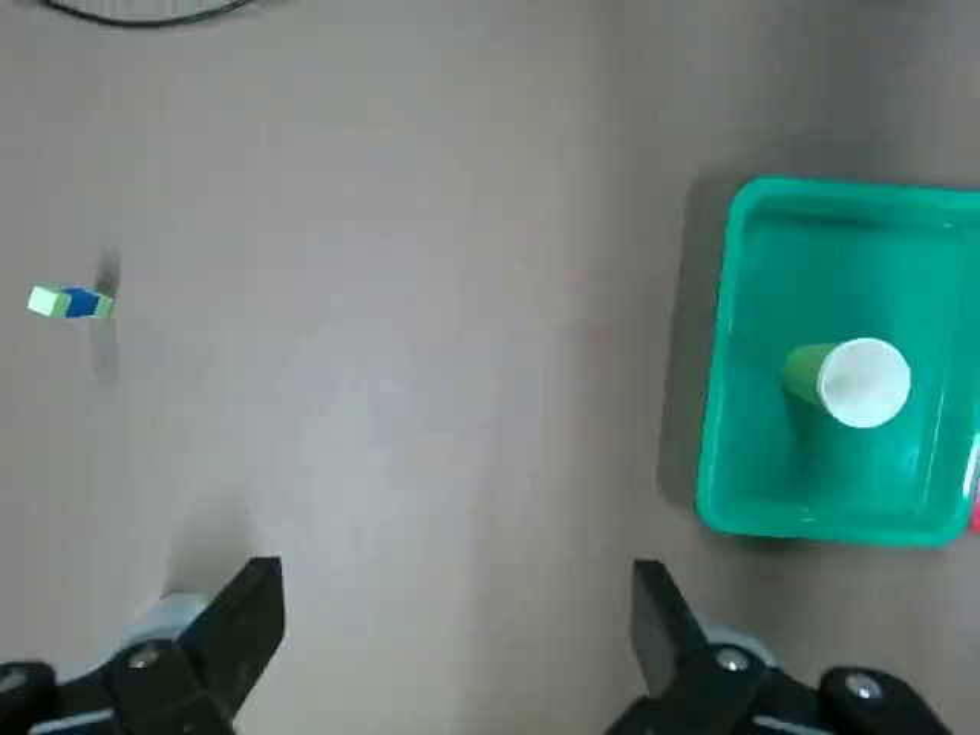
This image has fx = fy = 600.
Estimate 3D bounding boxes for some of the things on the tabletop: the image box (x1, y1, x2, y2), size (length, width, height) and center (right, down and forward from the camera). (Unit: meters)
green and blue block: [28, 286, 113, 320]; [0.026, 0.023, 0.087]; [-0.377, -0.061, 0.542] m

